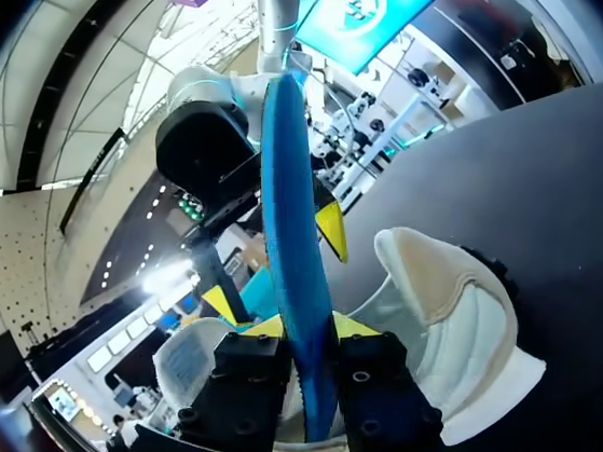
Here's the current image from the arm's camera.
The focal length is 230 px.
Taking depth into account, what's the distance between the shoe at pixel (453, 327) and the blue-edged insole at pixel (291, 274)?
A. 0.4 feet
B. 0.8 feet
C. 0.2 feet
C
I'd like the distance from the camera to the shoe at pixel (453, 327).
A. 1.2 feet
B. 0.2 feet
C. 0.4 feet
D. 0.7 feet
B
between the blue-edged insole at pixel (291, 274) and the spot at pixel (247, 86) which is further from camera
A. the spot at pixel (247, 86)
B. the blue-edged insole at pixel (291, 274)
A
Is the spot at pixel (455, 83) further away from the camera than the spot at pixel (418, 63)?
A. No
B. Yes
A
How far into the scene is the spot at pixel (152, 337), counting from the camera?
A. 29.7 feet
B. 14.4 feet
B
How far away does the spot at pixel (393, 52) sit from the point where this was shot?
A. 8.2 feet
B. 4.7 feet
A
